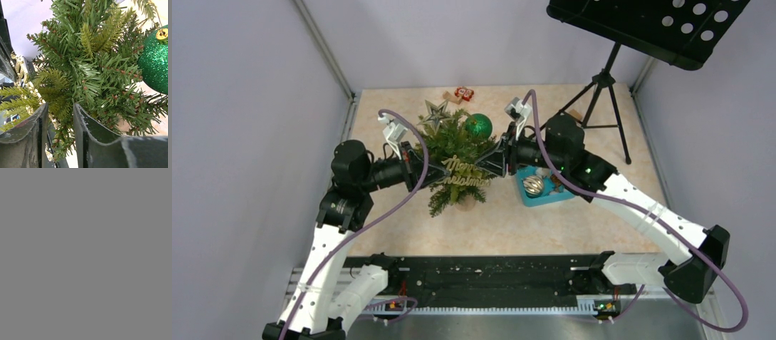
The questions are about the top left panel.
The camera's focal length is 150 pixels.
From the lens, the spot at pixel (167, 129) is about 0.400 meters away.
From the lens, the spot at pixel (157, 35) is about 0.149 meters away.
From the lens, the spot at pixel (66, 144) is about 0.154 meters away.
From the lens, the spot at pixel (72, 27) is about 0.152 meters away.
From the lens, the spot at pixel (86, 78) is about 0.172 meters away.
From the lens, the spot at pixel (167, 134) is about 0.395 meters away.
